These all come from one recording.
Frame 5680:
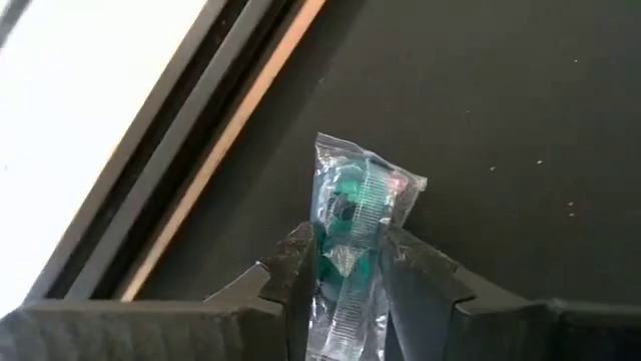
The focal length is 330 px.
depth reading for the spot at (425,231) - 10 cm.
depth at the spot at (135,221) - 11 cm.
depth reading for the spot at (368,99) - 11 cm.
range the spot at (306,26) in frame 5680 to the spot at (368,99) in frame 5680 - 3 cm.
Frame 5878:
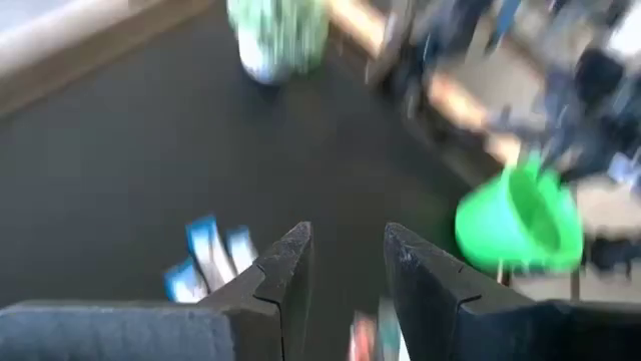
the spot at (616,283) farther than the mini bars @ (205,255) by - 35 cm.
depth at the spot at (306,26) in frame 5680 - 11 cm.
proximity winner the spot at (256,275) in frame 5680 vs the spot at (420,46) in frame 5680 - The spot at (256,275) in frame 5680.
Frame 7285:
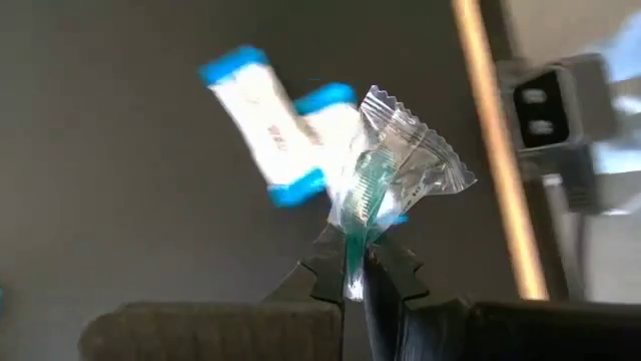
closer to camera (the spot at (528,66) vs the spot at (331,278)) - The spot at (331,278).
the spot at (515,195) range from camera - 21 cm.
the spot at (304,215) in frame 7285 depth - 20 cm.
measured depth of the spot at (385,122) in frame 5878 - 61 cm.
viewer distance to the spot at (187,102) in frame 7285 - 20 cm.
